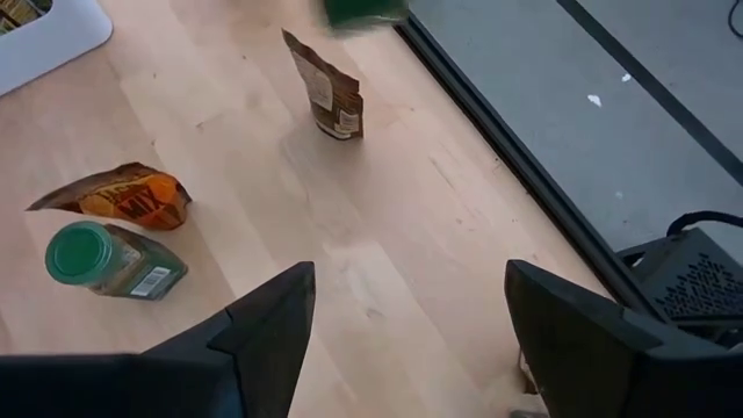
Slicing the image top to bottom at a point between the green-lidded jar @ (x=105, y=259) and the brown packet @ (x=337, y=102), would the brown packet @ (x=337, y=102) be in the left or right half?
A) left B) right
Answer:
B) right
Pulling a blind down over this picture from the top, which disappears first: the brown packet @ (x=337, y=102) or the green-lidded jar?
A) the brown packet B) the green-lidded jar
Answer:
A) the brown packet
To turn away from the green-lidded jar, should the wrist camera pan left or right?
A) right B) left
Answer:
A) right
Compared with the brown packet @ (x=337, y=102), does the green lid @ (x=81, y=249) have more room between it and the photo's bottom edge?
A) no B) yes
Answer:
A) no
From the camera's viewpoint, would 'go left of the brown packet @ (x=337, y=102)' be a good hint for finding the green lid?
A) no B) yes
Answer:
B) yes
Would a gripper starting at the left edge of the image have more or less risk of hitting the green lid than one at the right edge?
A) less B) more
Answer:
B) more
